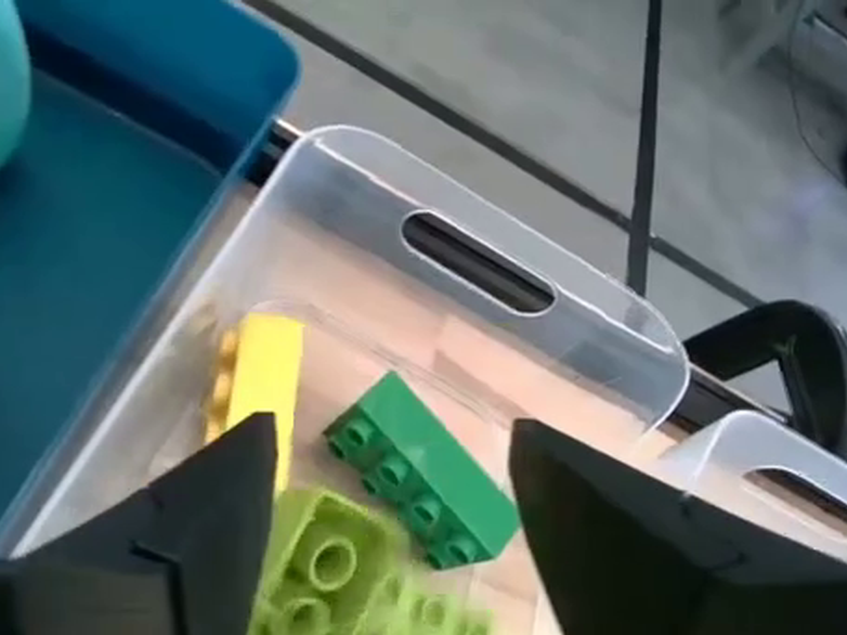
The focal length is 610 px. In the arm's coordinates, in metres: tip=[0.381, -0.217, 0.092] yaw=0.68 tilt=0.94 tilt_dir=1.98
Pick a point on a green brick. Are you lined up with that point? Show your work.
Green brick: at (422, 463)
Where the gripper would land if lowered straight down: (295, 520)
Offset right in the picture ≈ 0.042 m
Offset up in the picture ≈ 0.023 m
Picture right, in the arm's axes = (cos(yaw), sin(yaw)) = (cos(0.68), sin(0.68)) = (0.778, 0.629)
Picture up, in the arm's axes = (-sin(yaw), cos(yaw)) = (-0.629, 0.778)
Move = offset right × picture right + offset up × picture up = 0.042 × (0.778, 0.629) + 0.023 × (-0.629, 0.778) = (0.018, 0.044) m
New position = tip + move = (0.381, -0.217) + (0.018, 0.044) = (0.399, -0.173) m
Distance to move = √(0.018² + 0.044²) = 0.048 m
Lined up (within 0.02 m)? 0.048 ≥ 0.02, so no
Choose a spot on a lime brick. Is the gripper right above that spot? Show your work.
Lime brick: at (338, 569)
Where the gripper would land if lowered straight down: (295, 520)
Offset right in the picture ≈ 0.013 m
Offset up in the picture ≈ -0.011 m
Picture right, in the arm's axes = (cos(yaw), sin(yaw)) = (cos(0.68), sin(0.68)) = (0.778, 0.629)
Picture up, in the arm's axes = (-sin(yaw), cos(yaw)) = (-0.629, 0.778)
Move = offset right × picture right + offset up × picture up = 0.013 × (0.778, 0.629) + (-0.011) × (-0.629, 0.778) = (0.017, 0.000) m
New position = tip + move = (0.381, -0.217) + (0.017, 0.000) = (0.398, -0.217) m
Distance to move = √(0.017² + 0.000²) = 0.017 m
Lined up (within 0.02 m)? 0.017 < 0.02, so yes
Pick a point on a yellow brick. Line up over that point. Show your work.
Yellow brick: at (249, 362)
Where the gripper would land if lowered straight down: (295, 520)
Offset right in the picture ≈ -0.016 m
Offset up in the picture ≈ 0.045 m
Picture right, in the arm's axes = (cos(yaw), sin(yaw)) = (cos(0.68), sin(0.68)) = (0.778, 0.629)
Picture up, in the arm's axes = (-sin(yaw), cos(yaw)) = (-0.629, 0.778)
Move = offset right × picture right + offset up × picture up = -0.016 × (0.778, 0.629) + 0.045 × (-0.629, 0.778) = (-0.041, 0.025) m
New position = tip + move = (0.381, -0.217) + (-0.041, 0.025) = (0.340, -0.192) m
Distance to move = √((-0.041)² + 0.025²) = 0.048 m
Lined up already (within 0.02 m)? 0.048 ≥ 0.02, so no
